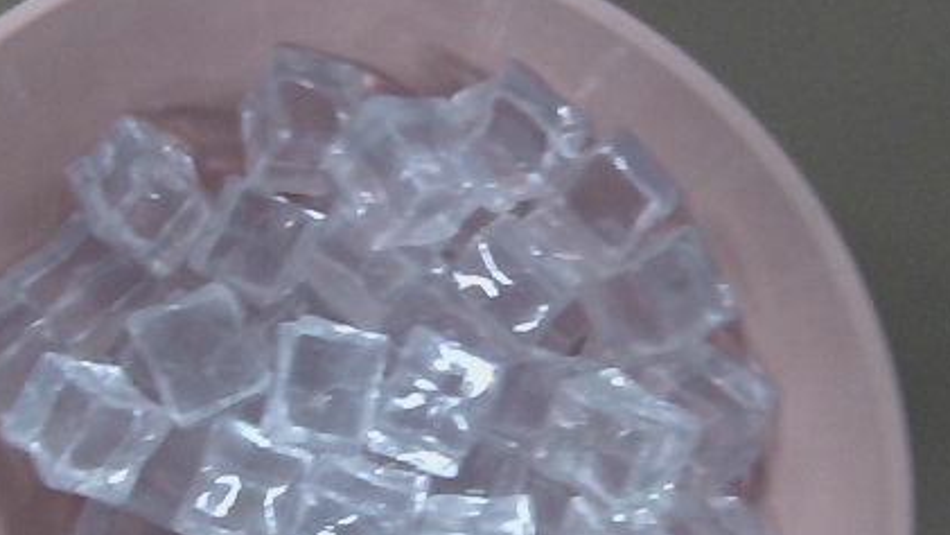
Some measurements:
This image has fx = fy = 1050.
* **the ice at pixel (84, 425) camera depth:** 211 mm
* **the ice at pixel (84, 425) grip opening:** 27 mm
